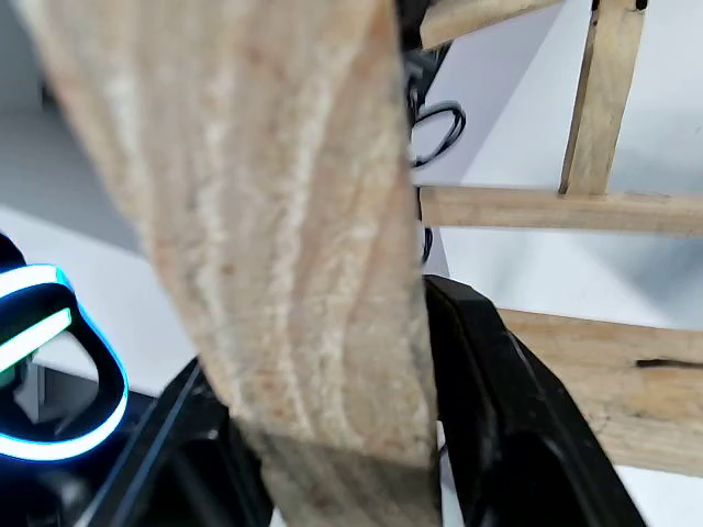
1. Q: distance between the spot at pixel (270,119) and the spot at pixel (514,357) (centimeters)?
5.7 centimeters
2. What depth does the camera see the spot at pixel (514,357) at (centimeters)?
6.1 centimeters
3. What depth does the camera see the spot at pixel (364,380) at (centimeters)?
5.6 centimeters
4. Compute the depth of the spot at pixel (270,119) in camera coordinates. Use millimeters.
46 millimeters
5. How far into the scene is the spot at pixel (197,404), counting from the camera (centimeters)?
5.7 centimeters
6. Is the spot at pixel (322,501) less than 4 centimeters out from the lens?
no
